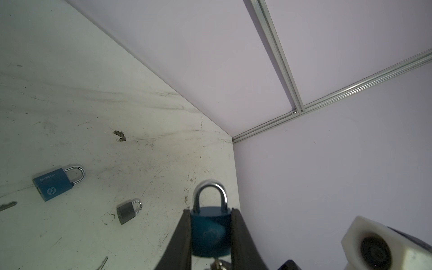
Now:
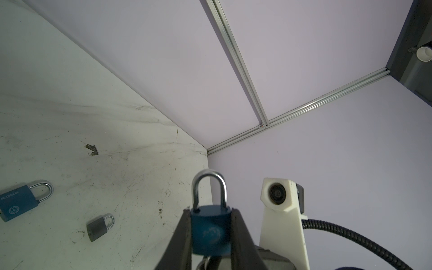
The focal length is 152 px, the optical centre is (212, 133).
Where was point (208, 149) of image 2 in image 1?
[233, 137]
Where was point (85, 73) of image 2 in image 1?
[111, 60]
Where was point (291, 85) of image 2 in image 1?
[335, 61]
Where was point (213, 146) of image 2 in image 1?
[240, 134]
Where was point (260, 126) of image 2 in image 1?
[294, 112]
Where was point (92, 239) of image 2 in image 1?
[121, 222]
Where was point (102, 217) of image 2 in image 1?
[130, 202]
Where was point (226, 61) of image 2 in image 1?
[256, 37]
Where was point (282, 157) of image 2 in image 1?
[319, 147]
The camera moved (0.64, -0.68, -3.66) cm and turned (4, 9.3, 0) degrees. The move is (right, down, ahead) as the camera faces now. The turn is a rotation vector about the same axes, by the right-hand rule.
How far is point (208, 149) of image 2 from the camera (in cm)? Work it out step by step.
Same point in image 1: (233, 137)
Lens distortion: small
Without the rotation = (233, 137) rotated by (-4, -9.3, 0) degrees = (208, 148)
Shift in y = 148 - 149 = -1 px, too small to triangulate
Estimated depth ≈ 99.9 cm
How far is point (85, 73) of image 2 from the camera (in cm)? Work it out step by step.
Same point in image 1: (111, 60)
Lens distortion: small, but non-square pixels can throw off triangulation
Estimated depth ≈ 42.8 cm
